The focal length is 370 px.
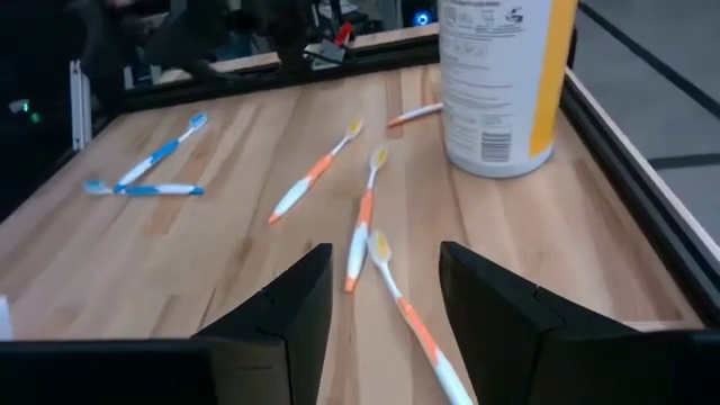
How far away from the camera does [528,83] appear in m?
0.296

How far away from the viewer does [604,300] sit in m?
0.255

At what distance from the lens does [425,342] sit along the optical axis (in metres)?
0.249

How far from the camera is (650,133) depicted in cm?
160.8

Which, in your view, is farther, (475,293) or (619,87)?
(619,87)

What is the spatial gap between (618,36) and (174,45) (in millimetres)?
2872

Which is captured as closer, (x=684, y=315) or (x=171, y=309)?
(x=684, y=315)

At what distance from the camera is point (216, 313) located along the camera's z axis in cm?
31.2

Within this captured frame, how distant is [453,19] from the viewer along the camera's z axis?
0.290 meters

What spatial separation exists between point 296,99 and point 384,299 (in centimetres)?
40.3

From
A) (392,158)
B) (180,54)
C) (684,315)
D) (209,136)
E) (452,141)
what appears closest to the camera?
(684,315)

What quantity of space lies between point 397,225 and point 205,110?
45.1 centimetres

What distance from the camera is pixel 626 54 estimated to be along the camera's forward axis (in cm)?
213.8

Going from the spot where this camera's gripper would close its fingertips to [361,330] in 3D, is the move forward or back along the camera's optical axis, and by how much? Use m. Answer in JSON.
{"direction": "forward", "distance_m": 0.165}

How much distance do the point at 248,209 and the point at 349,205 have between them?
117 mm

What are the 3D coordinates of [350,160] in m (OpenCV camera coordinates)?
(-0.008, -0.047, 0.437)

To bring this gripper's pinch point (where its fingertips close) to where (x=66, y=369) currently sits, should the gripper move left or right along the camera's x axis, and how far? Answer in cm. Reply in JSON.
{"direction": "left", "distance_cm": 3.7}

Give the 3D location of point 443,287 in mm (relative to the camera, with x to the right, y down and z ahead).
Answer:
(24, 24, 102)

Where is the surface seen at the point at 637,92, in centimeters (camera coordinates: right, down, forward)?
(142.2, -54.1, 183.9)

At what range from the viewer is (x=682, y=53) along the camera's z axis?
6.647 feet

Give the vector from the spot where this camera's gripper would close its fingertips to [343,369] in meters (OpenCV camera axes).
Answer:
(-0.020, 0.100, 0.146)

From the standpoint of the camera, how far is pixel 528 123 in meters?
0.322

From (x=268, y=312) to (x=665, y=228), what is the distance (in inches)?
12.66

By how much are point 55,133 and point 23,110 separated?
0.252ft

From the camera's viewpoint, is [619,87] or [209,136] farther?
[619,87]

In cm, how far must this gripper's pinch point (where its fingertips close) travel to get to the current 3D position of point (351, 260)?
20.9

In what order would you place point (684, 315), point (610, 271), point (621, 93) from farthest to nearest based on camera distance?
point (621, 93)
point (610, 271)
point (684, 315)
